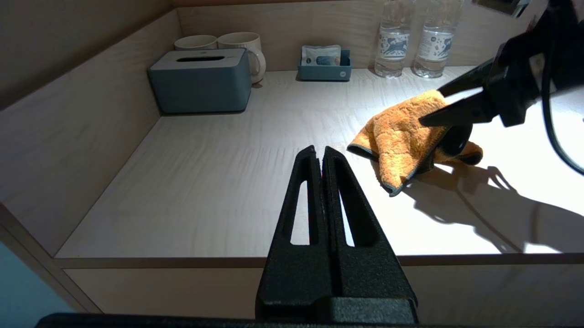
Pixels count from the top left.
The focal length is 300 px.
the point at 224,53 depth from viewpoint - 0.563 m
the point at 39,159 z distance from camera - 0.305 m
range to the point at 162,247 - 0.327 m
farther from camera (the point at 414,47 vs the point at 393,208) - The point at 414,47
